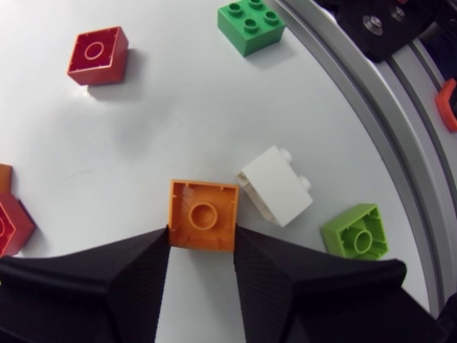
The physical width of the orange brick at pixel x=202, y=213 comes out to 3.2 centimetres.
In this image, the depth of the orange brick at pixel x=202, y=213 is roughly 11.4 centimetres.
